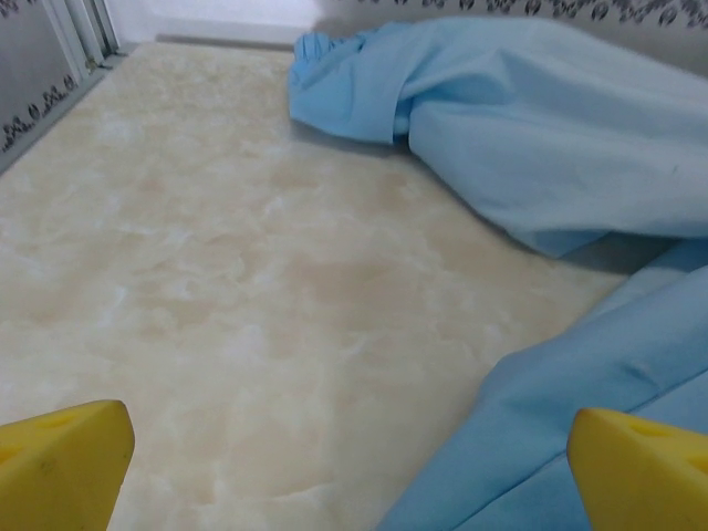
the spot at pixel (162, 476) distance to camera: 0.155 meters
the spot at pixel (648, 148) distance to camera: 0.209 meters
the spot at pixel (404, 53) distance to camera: 0.265 meters
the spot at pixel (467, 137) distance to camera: 0.244 meters
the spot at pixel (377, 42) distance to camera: 0.276 meters
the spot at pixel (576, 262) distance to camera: 0.232 meters
